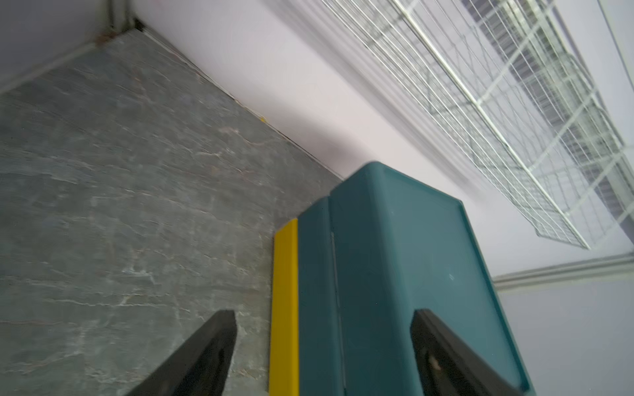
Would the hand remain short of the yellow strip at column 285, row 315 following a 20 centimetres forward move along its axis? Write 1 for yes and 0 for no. 0
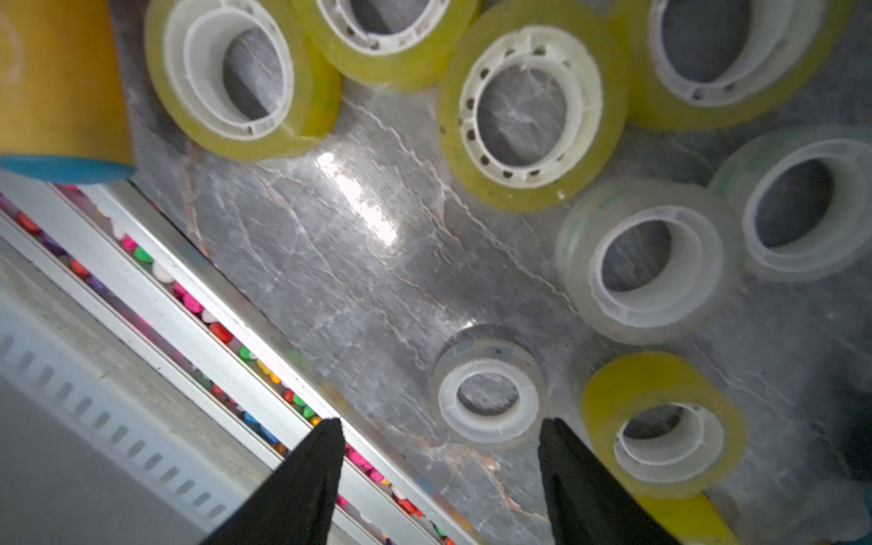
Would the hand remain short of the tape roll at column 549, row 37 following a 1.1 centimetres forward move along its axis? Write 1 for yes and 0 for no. 1
